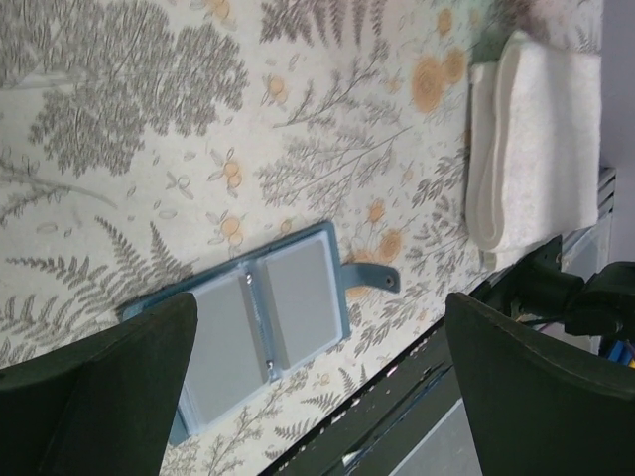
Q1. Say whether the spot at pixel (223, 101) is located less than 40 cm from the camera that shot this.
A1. yep

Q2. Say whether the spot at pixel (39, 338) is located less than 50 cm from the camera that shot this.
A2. yep

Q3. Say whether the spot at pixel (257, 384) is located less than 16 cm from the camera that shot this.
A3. nope

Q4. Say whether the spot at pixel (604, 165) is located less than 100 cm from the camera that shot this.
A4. yep

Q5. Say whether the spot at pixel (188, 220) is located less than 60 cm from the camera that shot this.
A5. yep

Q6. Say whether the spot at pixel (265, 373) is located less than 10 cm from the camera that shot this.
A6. nope

